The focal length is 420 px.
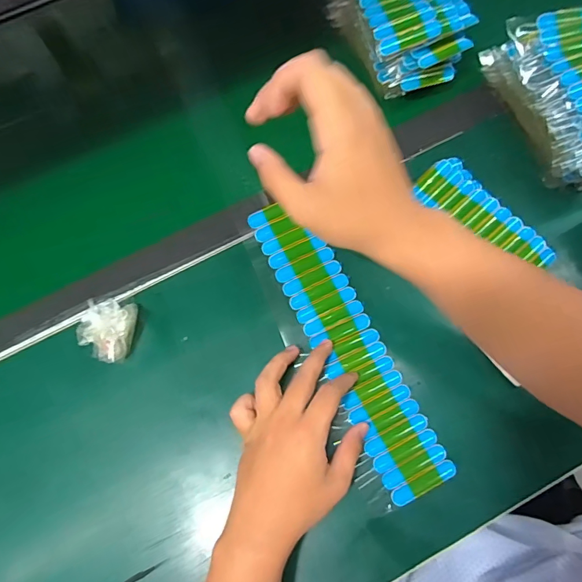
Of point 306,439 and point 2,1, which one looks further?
point 2,1

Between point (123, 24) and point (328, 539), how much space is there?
802mm

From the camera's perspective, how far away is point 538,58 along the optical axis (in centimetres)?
40.9

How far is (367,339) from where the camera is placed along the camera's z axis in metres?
0.397

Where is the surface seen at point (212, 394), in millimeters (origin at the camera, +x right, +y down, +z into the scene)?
(-75, 104, 400)

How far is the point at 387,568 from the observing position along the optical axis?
0.332 meters

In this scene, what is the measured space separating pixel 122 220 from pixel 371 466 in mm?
607

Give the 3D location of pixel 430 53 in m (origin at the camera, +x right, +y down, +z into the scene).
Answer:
(0.146, -0.239, 0.446)

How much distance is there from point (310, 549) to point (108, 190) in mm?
648

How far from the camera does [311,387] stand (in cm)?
35.3

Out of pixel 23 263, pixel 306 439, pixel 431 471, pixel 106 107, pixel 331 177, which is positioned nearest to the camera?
pixel 331 177

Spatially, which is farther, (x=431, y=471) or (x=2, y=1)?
(x=2, y=1)

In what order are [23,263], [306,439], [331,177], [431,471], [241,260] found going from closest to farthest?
[331,177], [306,439], [431,471], [241,260], [23,263]

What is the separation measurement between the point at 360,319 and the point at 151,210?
0.533 meters

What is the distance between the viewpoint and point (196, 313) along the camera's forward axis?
427mm

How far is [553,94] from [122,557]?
587 mm

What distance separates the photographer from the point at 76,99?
728 millimetres

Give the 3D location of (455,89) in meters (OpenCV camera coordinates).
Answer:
(0.191, -0.227, 0.494)

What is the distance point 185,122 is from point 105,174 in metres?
0.180

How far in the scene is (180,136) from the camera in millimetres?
820

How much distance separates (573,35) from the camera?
0.421m

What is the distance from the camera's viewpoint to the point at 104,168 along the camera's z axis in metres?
0.742

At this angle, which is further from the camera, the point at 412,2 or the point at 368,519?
the point at 412,2
